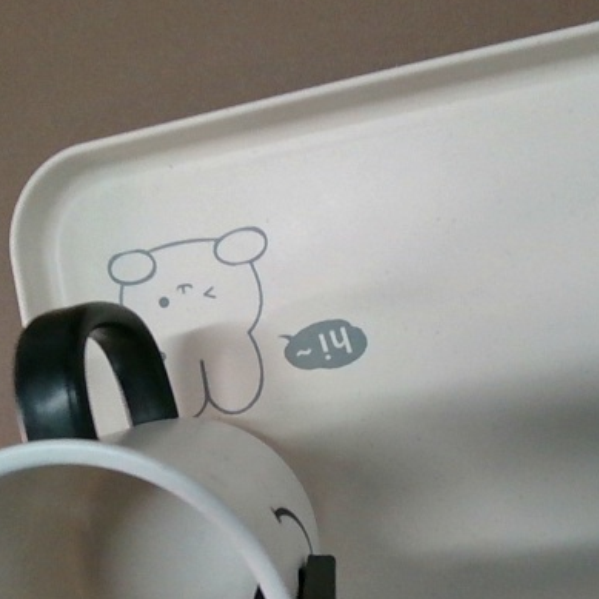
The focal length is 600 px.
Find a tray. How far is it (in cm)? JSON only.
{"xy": [504, 285], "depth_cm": 18.9}
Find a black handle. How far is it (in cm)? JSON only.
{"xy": [48, 373], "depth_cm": 13.4}
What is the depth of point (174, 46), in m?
0.204
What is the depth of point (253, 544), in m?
0.124
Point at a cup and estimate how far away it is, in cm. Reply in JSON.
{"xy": [68, 542], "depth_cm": 18.3}
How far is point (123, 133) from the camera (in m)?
0.209
